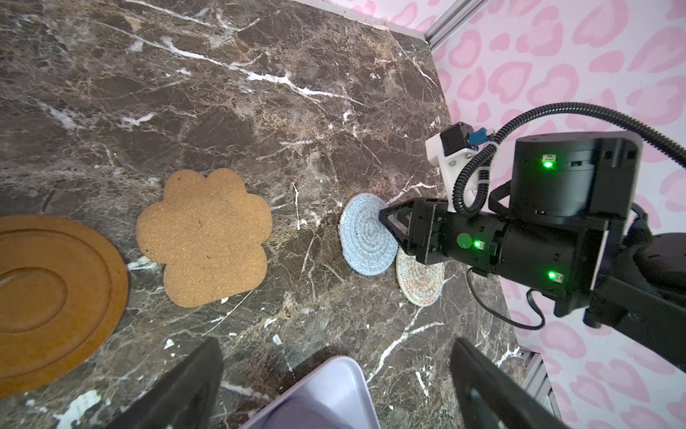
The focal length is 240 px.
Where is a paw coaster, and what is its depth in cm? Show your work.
Pixel: (203, 237)
Endpoints: (186, 169), (225, 297)
Apparent size = sqrt((225 - 186)^2 + (297 - 169)^2) = 134 px
Real size ≈ 12.0 cm
Depth = focal length * real size / apparent size = 240 * 12.0 / 134 = 21.5 cm
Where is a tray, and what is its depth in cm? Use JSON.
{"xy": [326, 393], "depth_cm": 26.5}
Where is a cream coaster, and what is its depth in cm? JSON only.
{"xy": [419, 282], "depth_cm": 36.9}
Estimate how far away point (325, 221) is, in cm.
30.8
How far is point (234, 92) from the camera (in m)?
0.278
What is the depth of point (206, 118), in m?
0.256
